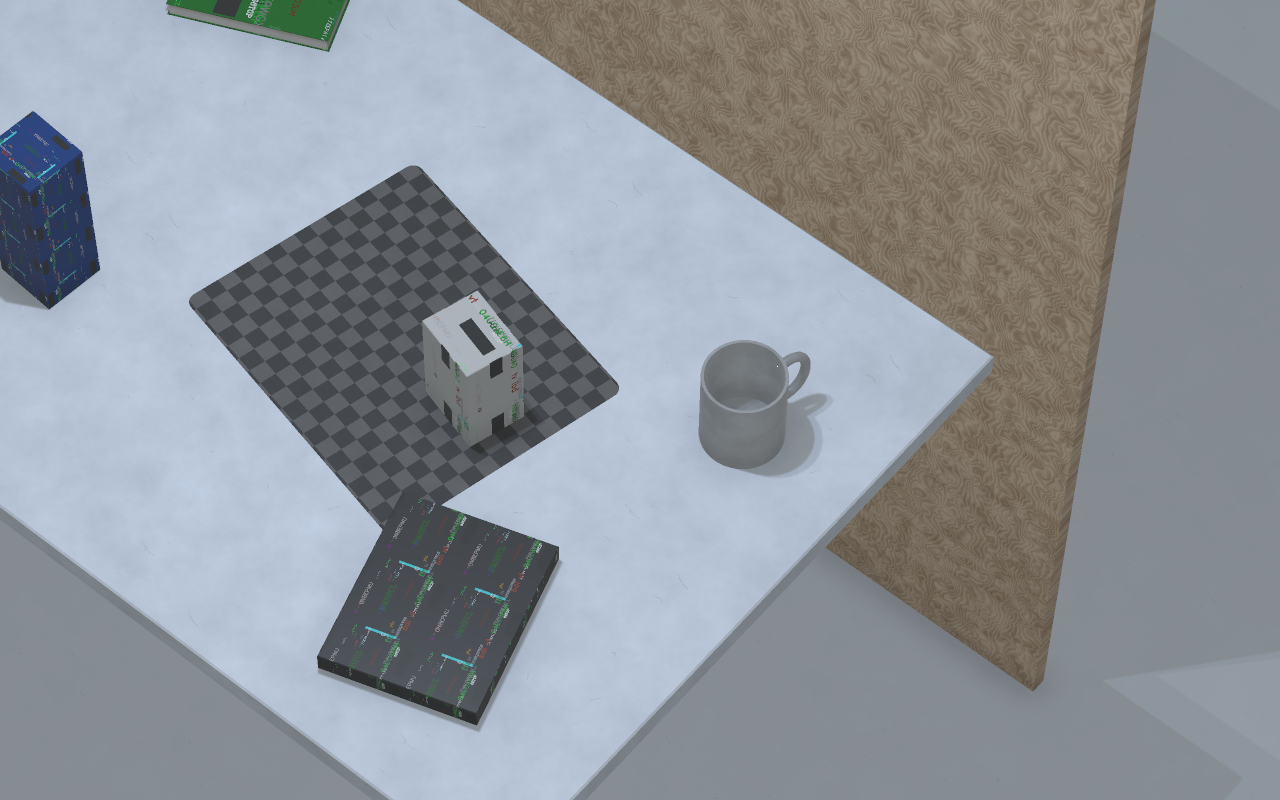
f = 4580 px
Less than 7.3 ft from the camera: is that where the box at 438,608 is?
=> No.
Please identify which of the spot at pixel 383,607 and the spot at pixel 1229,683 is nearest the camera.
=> The spot at pixel 383,607.
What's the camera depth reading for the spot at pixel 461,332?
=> It's 14.2 ft away.
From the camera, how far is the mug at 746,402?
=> It's about 14.6 ft away.
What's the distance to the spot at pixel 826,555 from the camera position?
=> I'd estimate 17.6 ft.
